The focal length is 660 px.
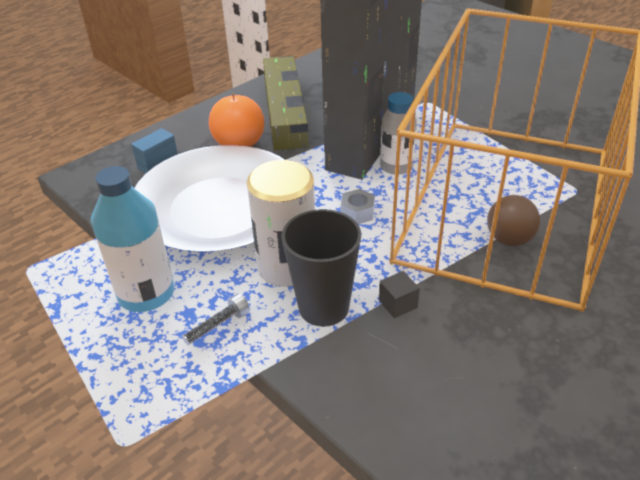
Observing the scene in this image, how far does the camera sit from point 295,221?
630mm

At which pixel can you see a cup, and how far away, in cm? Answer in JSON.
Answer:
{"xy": [322, 277], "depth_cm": 59.9}

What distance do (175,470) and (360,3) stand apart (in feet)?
3.338

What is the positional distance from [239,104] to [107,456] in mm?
867

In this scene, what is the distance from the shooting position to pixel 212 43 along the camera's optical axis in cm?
281.5

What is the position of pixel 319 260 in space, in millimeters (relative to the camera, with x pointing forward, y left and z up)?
(584, 0, -18)

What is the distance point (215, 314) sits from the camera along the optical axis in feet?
2.145

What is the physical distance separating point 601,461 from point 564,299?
18.3 cm

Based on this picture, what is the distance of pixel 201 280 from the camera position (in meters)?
0.711

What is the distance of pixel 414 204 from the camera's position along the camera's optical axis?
0.800 meters

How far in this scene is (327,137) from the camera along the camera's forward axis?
82.0 cm

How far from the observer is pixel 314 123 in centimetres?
94.5

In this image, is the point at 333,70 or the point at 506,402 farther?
the point at 333,70

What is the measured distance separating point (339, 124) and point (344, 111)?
0.068 feet

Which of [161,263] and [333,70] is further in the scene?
[333,70]

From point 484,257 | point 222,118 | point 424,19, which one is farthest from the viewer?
point 424,19

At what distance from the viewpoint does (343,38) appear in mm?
725

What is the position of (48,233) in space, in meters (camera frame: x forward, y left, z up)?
(1.901, 0.783, 0.019)

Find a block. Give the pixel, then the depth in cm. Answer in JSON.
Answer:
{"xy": [154, 149], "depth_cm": 84.6}
